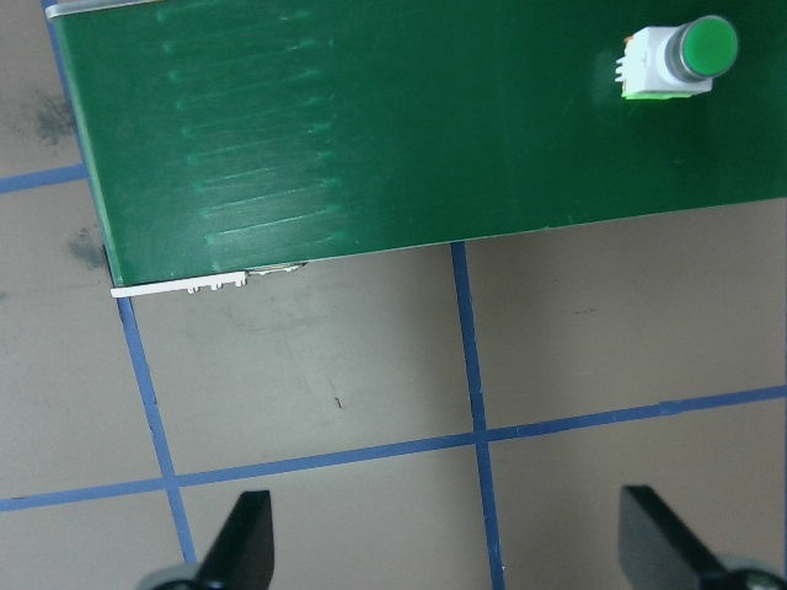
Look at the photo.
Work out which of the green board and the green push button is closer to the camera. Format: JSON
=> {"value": "green push button"}
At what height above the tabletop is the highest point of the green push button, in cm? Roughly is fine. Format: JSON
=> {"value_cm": 12}
